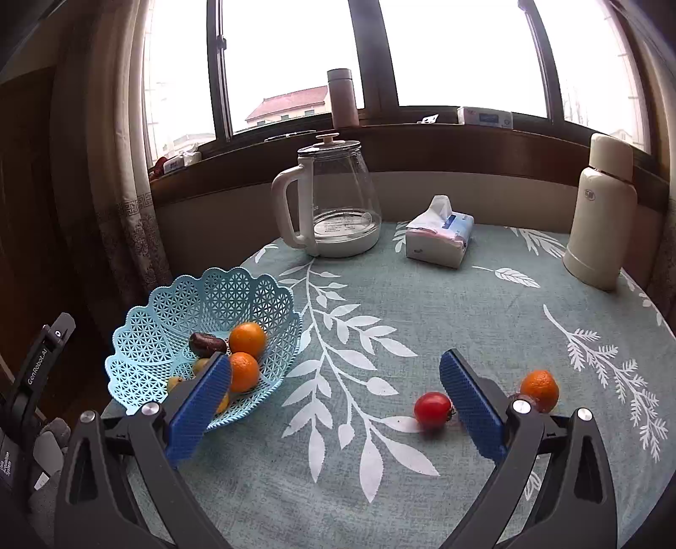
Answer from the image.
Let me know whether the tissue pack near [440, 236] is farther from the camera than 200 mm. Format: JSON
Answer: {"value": true}
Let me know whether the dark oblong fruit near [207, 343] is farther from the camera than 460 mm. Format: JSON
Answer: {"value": false}
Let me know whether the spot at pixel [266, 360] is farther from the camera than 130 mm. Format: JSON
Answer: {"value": true}
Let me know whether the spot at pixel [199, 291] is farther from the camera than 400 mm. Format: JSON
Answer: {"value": false}
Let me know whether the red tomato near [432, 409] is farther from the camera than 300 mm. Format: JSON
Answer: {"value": false}
